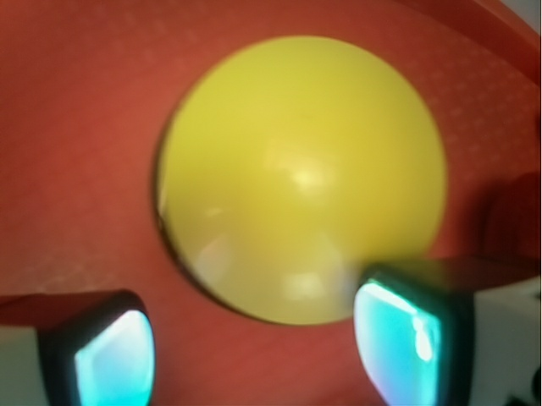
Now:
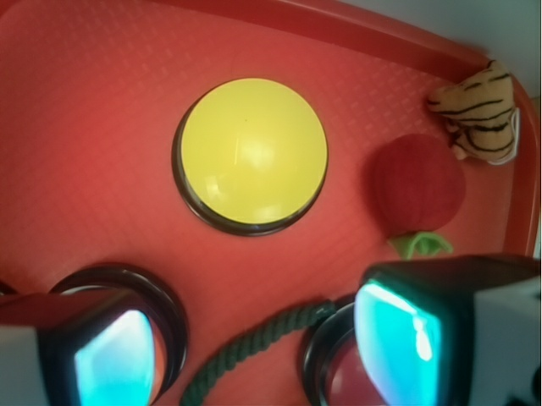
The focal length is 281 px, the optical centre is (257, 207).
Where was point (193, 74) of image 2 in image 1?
[207, 34]
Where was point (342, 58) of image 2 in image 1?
[440, 40]
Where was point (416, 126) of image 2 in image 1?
[531, 156]
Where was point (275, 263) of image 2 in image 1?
[313, 358]
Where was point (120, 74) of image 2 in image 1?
[89, 28]
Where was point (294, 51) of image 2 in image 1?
[371, 18]
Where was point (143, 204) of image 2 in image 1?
[101, 244]
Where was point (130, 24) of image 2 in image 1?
out of view
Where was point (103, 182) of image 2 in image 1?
[40, 201]
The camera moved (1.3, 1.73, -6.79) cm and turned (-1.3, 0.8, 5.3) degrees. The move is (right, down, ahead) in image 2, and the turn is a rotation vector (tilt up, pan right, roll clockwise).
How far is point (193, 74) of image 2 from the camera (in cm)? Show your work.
In image 1: (207, 34)
Lens distortion: small
Without the rotation = (207, 34) rotated by (1.3, -0.8, -5.3) degrees = (186, 30)
Disparity in y = 30 - 74 = -44 px
Pixels from centre = 30 - 207 = -177 px
Depth = (focal length × move down - pixels from centre × move ahead) / disparity = (281 × 1.73 - (-177) × (-6.79)) / (-44) = (486.13 - 1201.83) / (-44) = -715.7 / (-44) = 16.3 cm
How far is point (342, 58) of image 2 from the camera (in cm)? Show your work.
In image 1: (440, 40)
Lens distortion: too large to triangulate
Estimated depth ≈ 17.4 cm
